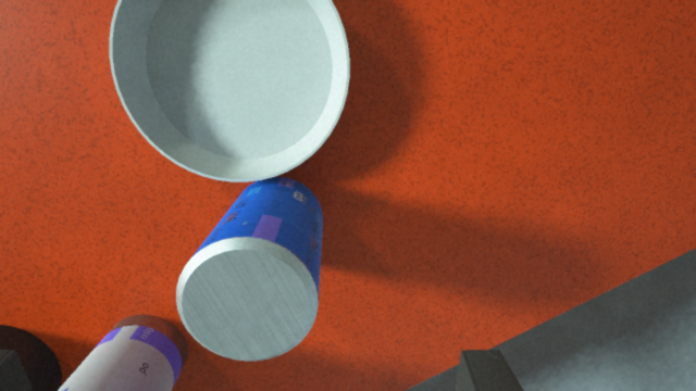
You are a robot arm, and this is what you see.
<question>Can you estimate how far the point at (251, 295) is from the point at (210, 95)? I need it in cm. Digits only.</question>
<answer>15.0</answer>
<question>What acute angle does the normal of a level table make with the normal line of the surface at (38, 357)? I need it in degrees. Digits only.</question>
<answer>87</answer>
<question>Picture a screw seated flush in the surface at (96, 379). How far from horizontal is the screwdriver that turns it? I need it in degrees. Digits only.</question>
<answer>0</answer>
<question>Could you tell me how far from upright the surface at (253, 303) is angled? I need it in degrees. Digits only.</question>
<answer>90</answer>
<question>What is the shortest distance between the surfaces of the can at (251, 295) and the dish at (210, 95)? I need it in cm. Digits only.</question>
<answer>0.4</answer>
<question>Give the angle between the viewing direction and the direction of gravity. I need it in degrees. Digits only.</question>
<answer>17</answer>
